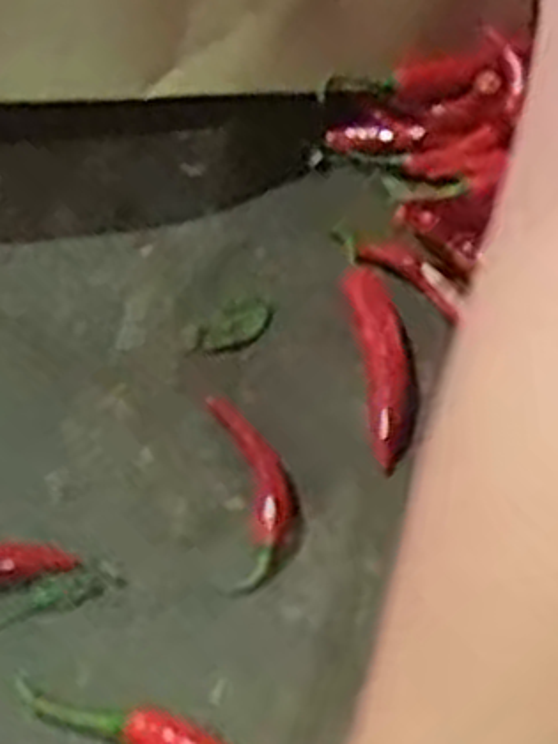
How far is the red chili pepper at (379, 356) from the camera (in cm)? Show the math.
Opposite edges: (353, 265), (391, 473)
Physical span ≈ 10.2 cm
Span in the image = sqrt((391 - 353)^2 + (473 - 265)^2) = 211 px
Focal length ≈ 1330 px
Distance = focal length * physical span / span in the image = 1330 * 10.2 / 211 = 64.3 cm
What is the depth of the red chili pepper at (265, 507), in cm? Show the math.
Opposite edges: (226, 398), (252, 592)
Physical span ≈ 8.7 cm
Span in the image = sqrt((252 - 226)^2 + (592 - 398)^2) = 196 px
Distance = focal length * physical span / span in the image = 1330 * 8.7 / 196 = 59.0 cm
